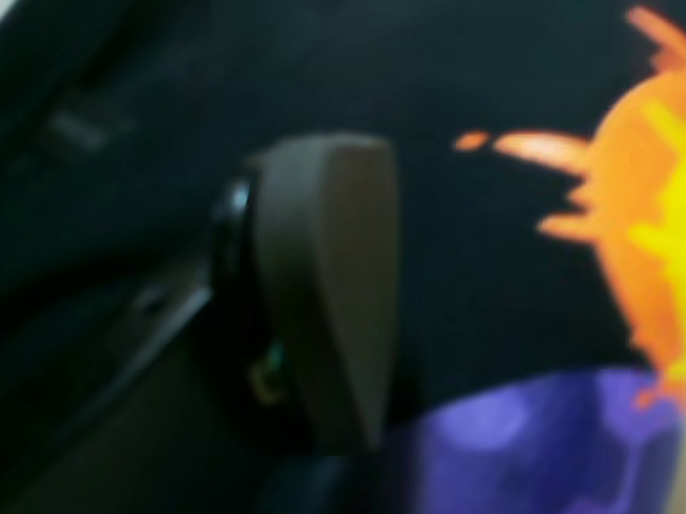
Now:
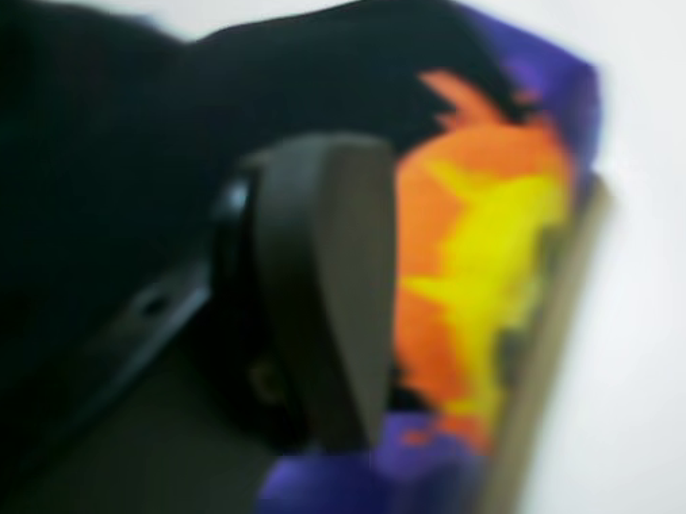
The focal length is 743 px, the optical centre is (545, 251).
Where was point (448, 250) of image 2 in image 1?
[664, 200]
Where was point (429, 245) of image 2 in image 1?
[646, 194]
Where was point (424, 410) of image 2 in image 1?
[649, 370]
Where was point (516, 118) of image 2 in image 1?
out of view
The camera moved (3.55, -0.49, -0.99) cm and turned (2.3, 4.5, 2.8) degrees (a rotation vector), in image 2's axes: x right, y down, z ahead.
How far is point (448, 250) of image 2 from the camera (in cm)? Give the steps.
Match in image 1: (664, 200)
Lens distortion: small
Corrected for the turn = (664, 200) rotated by (-2.3, -4.5, -2.8) degrees = (603, 226)
Disparity in x = 603 - 448 = 155 px
Pixels from centre = 603 - 545 = 58 px
Depth = (focal length * move right - pixels from centre * move ahead) / disparity = (743 * 3.55 - 58 * (-0.99)) / 155 = (2637.65 - (-57.42)) / 155 = 2695.07 / 155 = 17.4 cm
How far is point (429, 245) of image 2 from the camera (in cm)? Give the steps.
Match in image 1: (646, 194)
Lens distortion: small
Corrected for the turn = (646, 194) rotated by (-2.3, -4.5, -2.8) degrees = (585, 221)
Disparity in x = 585 - 429 = 156 px
Pixels from centre = 585 - 545 = 40 px
Depth = (focal length * move right - pixels from centre * move ahead) / disparity = (743 * 3.55 - 40 * (-0.99)) / 156 = (2637.65 - (-39.6)) / 156 = 2677.25 / 156 = 17.2 cm
